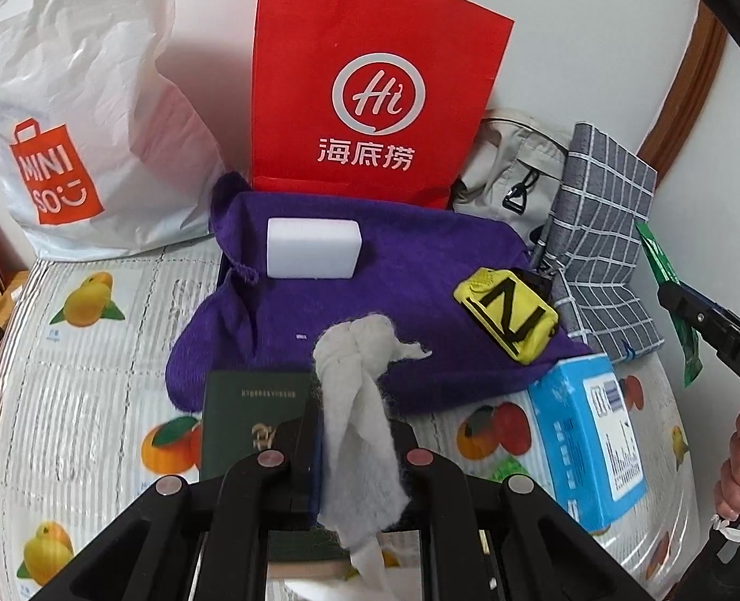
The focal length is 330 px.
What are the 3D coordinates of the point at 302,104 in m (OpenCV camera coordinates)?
(-0.056, -0.176, 0.253)

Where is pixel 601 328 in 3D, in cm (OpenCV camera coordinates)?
(30.1, 3.3, 35.0)

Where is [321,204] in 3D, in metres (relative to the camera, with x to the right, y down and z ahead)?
(-0.050, -0.100, 0.332)

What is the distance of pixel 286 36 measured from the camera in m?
0.199

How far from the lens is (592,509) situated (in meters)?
0.183

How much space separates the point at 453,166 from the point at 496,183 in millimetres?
80

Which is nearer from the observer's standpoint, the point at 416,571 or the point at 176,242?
the point at 416,571

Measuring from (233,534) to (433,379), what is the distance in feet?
0.668

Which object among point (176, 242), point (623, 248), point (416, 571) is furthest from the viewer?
point (623, 248)

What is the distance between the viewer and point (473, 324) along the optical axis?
1.046 ft

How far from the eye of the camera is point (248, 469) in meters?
0.067

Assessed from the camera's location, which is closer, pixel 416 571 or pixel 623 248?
pixel 416 571

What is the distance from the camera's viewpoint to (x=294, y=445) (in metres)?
0.080

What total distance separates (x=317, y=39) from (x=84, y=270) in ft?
1.029

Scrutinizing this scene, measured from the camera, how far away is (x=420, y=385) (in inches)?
9.13

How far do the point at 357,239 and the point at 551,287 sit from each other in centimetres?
22.3

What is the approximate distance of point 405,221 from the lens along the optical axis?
1.188 ft

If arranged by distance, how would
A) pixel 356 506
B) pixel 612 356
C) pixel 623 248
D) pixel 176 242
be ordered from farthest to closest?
pixel 623 248
pixel 612 356
pixel 176 242
pixel 356 506

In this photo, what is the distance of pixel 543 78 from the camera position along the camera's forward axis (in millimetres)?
354

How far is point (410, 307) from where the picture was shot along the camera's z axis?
0.315 meters

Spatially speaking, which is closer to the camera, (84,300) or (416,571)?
(416,571)

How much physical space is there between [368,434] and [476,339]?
0.806 ft

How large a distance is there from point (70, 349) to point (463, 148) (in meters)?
0.432
